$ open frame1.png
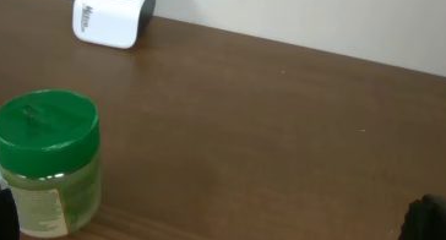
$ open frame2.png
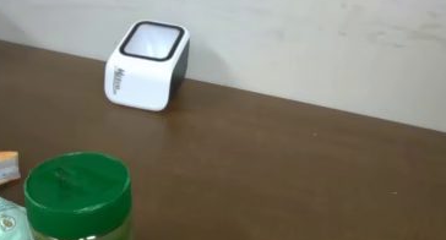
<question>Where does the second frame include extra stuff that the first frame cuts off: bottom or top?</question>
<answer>Top.</answer>
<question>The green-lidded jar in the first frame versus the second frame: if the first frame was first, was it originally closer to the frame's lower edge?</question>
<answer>No.</answer>
